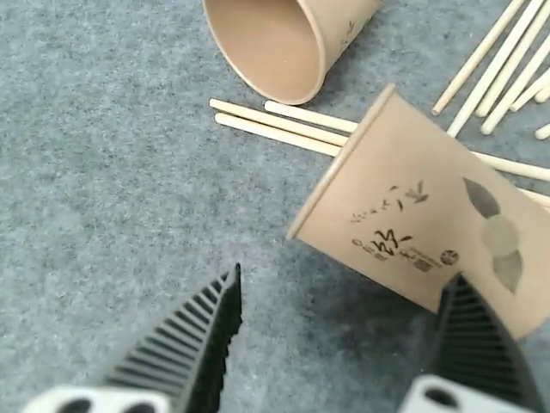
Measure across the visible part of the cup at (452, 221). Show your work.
Real size ≈ 4.9 cm
Opposite edges: (402, 295), (489, 167)
Size in pixels = √((489 - 402)² + (295 - 167)²) = 155 px
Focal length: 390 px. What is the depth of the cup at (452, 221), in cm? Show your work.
Depth = focal length × real size / size in pixels = 390 × 4.9 / 155 = 12.3 cm
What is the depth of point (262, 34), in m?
0.197
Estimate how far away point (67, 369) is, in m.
0.169
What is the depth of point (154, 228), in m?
0.185
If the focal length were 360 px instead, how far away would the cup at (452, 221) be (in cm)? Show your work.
Depth = focal length × real size / size in pixels = 360 × 4.9 / 155 = 11.4 cm
